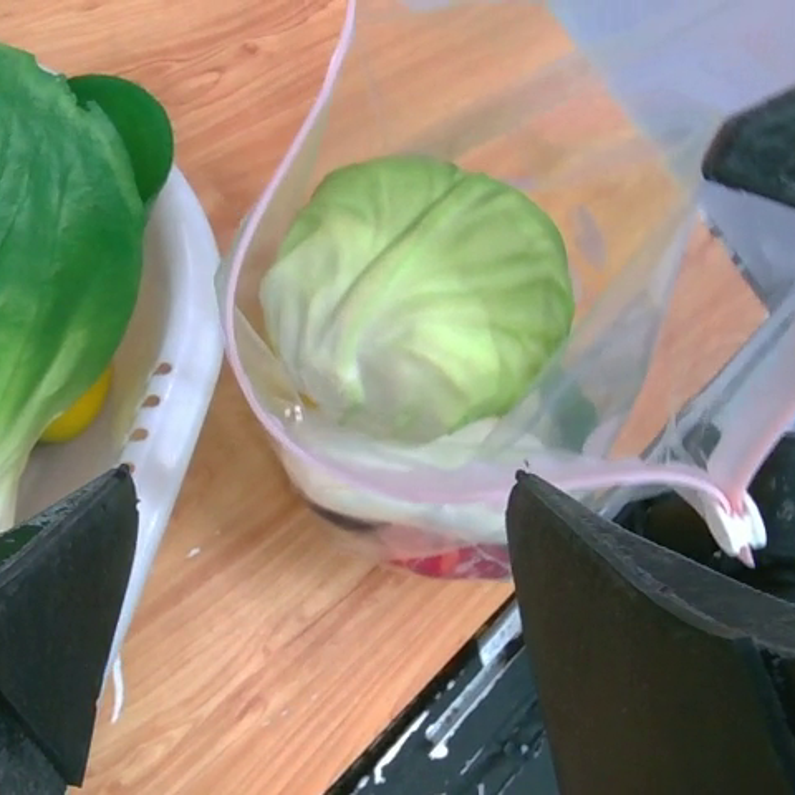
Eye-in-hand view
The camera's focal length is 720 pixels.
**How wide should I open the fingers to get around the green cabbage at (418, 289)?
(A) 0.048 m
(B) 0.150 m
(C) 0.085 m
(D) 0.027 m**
(C)

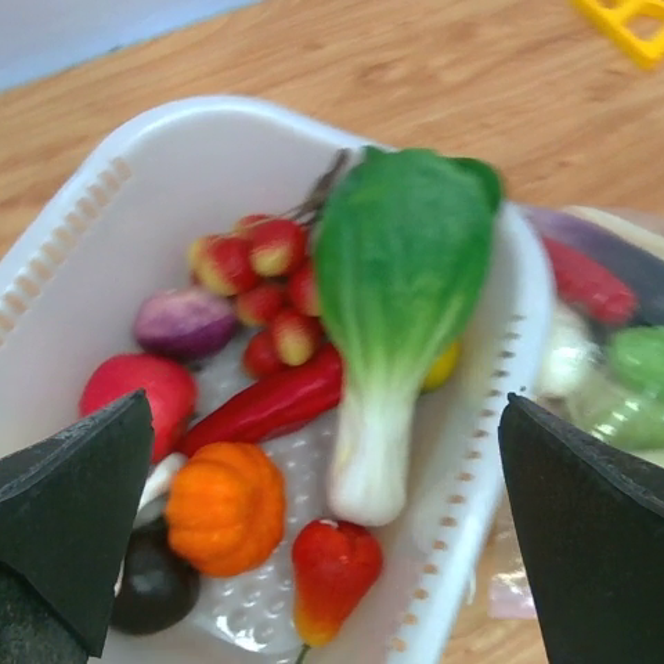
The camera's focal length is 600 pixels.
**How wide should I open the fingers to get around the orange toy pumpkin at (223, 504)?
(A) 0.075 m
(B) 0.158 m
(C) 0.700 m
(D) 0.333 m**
(A)

